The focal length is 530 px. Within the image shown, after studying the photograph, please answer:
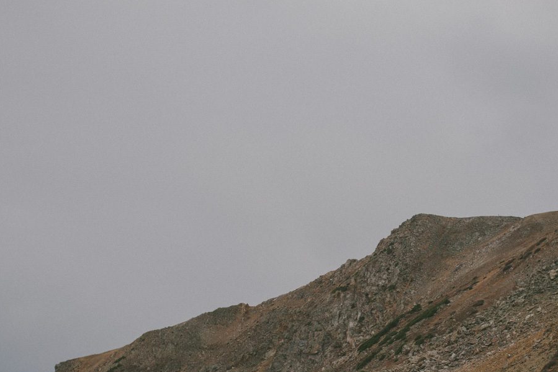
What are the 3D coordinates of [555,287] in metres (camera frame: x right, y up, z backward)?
(22.35, -8.27, -39.39)

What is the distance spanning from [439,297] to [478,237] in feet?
60.7

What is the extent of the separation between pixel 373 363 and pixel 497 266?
18.5 meters

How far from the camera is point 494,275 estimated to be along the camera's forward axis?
52.3 metres

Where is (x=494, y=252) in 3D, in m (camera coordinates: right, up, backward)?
(28.40, -8.77, -65.88)

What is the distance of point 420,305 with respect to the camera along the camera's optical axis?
62082 mm

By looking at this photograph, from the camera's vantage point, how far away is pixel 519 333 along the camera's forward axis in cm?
3512

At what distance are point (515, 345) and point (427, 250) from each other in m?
43.5

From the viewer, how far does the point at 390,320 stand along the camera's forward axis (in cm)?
6607

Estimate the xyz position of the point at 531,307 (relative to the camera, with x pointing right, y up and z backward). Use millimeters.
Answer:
(19725, -9504, -38162)

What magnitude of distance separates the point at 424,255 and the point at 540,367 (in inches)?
1975

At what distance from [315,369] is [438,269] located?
71.6 feet

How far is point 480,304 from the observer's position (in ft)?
150

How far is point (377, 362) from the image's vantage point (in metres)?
49.7

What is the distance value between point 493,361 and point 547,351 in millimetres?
5462

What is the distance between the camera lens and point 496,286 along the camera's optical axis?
47936 mm

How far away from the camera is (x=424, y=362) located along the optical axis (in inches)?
1596

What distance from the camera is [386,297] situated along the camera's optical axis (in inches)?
2797
